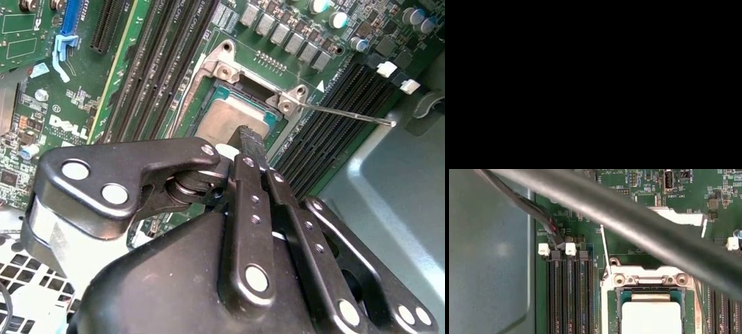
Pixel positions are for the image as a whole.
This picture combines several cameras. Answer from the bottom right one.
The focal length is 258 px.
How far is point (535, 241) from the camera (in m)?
0.204
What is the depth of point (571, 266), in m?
0.199
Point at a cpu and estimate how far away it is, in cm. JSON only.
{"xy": [650, 327], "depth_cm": 18.6}
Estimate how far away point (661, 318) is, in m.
0.186
